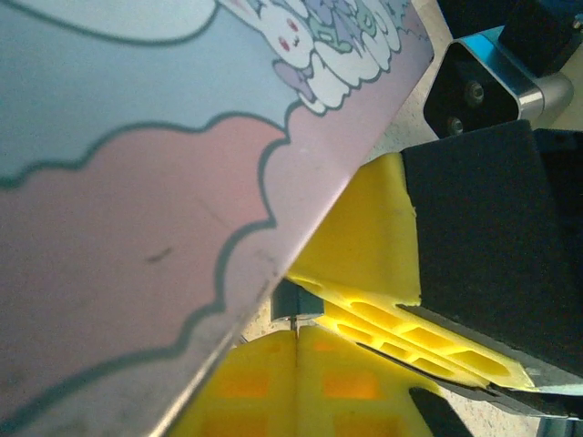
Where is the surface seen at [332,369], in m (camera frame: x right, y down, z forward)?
(0.009, 0.030, 0.071)

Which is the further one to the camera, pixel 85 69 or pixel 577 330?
pixel 577 330

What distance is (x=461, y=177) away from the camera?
81 millimetres

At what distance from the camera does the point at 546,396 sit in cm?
9.5

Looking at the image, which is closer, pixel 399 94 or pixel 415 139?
pixel 399 94

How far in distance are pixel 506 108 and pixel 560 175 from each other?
2.22 inches

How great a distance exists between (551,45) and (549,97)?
0.019 meters

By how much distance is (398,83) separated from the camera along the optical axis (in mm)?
95

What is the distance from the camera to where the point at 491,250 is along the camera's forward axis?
73 mm

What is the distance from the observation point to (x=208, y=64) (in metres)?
0.054

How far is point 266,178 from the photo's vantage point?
0.056 m

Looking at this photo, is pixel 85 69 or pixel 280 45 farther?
pixel 280 45

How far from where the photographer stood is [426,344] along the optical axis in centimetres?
8.5

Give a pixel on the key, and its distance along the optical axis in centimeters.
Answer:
[293, 305], 9.4 centimeters

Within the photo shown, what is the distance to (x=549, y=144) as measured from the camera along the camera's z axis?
0.298ft

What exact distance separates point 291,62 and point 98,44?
1.31 inches

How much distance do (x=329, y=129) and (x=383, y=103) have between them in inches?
1.01

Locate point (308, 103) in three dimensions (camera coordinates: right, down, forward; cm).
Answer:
(0.4, -2.1, 6.6)
